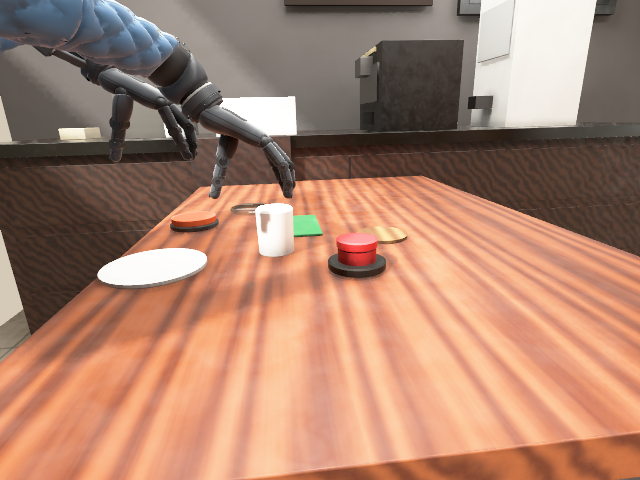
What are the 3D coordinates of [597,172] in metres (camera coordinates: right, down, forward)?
(1.292, -0.314, 1.773)

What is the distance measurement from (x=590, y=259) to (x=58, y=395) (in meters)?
0.797

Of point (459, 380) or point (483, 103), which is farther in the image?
point (483, 103)

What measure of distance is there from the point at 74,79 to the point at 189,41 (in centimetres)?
67.0

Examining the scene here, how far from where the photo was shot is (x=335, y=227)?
913 mm

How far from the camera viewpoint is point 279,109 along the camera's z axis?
156.0cm

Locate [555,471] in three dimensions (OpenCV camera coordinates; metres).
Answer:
(0.191, 0.188, 0.309)

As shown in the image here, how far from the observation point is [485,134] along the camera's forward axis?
1635mm

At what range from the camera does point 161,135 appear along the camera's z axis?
1.660 metres

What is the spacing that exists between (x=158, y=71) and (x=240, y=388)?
432mm

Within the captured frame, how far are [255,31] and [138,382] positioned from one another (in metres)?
2.202

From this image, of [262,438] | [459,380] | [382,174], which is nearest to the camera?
[262,438]

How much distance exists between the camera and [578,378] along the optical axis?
1.217 feet

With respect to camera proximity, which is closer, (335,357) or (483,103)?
(335,357)

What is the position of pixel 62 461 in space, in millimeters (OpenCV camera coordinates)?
(-199, 171, 295)

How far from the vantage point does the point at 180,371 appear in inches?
15.66

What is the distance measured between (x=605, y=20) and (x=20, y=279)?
3.458m

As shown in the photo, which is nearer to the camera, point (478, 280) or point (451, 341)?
point (451, 341)

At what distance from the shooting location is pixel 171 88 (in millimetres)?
541

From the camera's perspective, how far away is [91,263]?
1636mm

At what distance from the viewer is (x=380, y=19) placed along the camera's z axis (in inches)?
86.31

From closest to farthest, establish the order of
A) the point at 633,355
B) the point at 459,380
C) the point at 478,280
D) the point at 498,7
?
the point at 459,380 → the point at 633,355 → the point at 478,280 → the point at 498,7

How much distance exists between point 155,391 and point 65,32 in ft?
1.124
